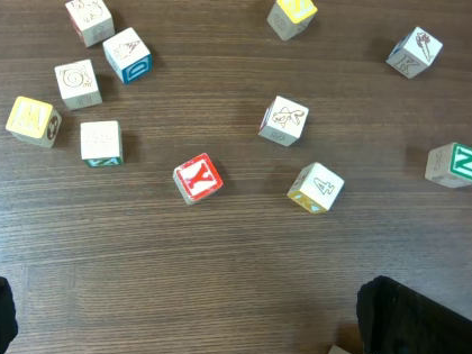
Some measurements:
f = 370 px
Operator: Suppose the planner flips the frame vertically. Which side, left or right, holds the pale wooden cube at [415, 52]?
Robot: Right
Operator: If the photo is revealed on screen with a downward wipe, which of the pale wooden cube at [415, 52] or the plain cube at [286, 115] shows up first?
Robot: The pale wooden cube
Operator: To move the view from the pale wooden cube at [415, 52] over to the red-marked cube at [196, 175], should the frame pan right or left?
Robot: Left
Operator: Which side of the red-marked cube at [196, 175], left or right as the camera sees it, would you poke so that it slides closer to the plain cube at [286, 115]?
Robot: Left
